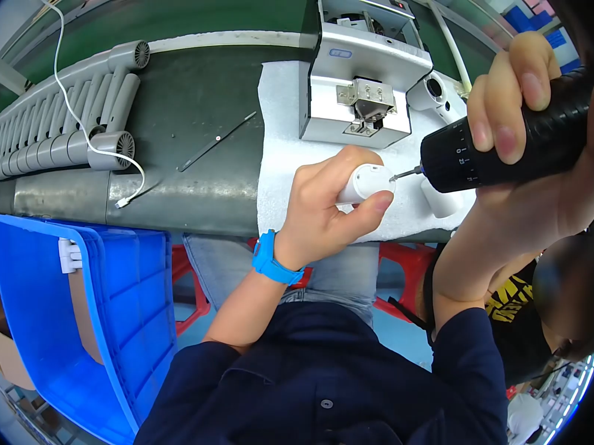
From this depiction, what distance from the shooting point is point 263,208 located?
286mm

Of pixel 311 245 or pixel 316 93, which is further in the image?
pixel 316 93

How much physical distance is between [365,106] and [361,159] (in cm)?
11.2

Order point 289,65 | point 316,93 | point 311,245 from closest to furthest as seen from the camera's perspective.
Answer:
point 311,245 → point 316,93 → point 289,65

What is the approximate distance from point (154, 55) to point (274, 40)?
21.3 cm

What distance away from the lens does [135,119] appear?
0.867 feet

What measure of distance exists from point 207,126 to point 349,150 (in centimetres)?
22.4

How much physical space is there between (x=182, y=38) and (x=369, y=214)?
0.417 metres

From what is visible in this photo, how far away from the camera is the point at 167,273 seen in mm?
529

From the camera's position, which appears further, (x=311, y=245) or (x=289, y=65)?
(x=289, y=65)

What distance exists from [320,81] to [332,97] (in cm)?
2.2

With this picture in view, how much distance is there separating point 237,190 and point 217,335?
203mm

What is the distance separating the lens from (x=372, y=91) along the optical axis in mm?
200

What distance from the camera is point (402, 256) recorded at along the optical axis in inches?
39.06

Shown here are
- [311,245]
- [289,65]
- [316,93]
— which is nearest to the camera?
[311,245]

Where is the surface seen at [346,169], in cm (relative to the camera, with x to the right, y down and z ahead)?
(3.2, -3.4, 14.3)

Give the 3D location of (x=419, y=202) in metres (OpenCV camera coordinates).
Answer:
(0.189, -0.030, 0.317)

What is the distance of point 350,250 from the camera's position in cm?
49.8

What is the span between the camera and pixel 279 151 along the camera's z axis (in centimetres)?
28.4

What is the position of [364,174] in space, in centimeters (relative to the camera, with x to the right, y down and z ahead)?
(4.4, -3.1, 14.1)

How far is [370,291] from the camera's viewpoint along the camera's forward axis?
1.642 feet

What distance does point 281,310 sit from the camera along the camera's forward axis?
0.411 m
